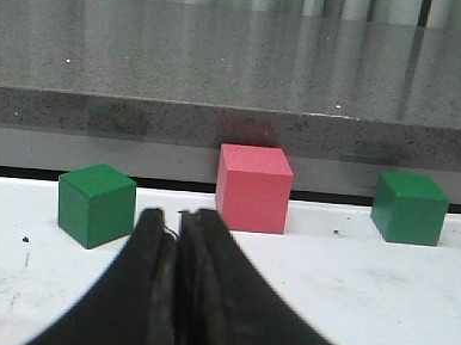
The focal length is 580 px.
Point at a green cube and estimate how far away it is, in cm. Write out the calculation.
Location: (96, 195)
Edge pixels: (95, 246), (98, 165)
Span in pixels = √((98 - 95)² + (246 - 165)²) = 81 px
True span ≈ 6.9 cm
Distance from the camera = focal length × true span / span in pixels = 580 × 6.9 / 81 = 49.4 cm
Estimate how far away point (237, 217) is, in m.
0.522
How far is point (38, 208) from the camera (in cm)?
53.1
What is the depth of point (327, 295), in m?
0.452
